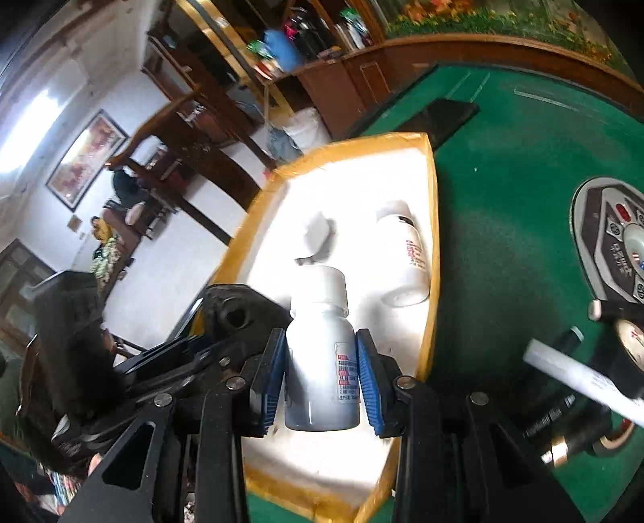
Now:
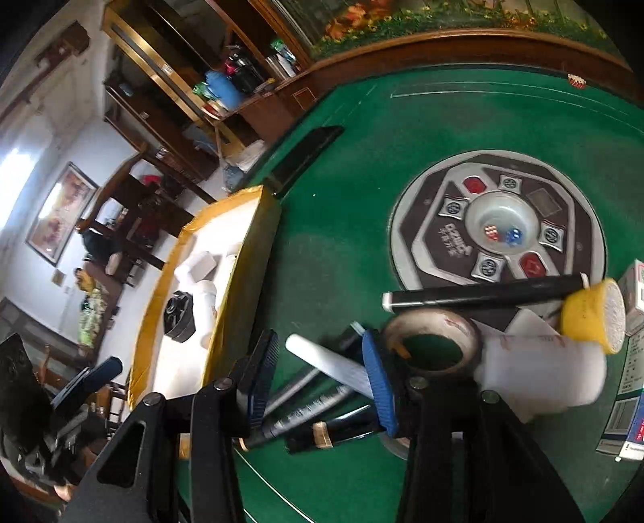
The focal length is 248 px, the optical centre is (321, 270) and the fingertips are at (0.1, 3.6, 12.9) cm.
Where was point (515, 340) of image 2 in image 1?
out of view
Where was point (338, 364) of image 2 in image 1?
[584, 373]
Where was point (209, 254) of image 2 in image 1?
[322, 215]
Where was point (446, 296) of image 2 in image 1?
[632, 312]
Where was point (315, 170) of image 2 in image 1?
[464, 143]
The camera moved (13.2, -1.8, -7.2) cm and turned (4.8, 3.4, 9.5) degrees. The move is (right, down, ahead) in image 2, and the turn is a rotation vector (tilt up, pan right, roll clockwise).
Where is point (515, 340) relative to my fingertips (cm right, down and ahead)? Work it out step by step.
Same point in image 1: out of view, so can't triangulate
Estimated depth ≈ 11.1 cm
Right of the camera ≈ 11.8 cm
Down from the camera ≈ 4.2 cm
From the fingertips = (right, down, depth) − fingertips = (11.8, 4.2, 11.1) − (0.1, 3.6, 12.9) = (11.7, 0.6, -1.8) cm
Is that point where the fingertips would close? no
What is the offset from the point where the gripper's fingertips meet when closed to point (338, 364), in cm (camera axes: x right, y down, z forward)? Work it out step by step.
Same point in image 1: (584, 373)
Lens distortion: too large to triangulate
Estimated depth ≈ 13.9 cm
Right of the camera ≈ 1.0 cm
Down from the camera ≈ 5.5 cm
From the fingertips = (right, down, depth) − fingertips = (1.0, 5.5, 13.9) − (0.1, 3.6, 12.9) = (0.9, 1.9, 1.0) cm
Is that point where the fingertips would close? no
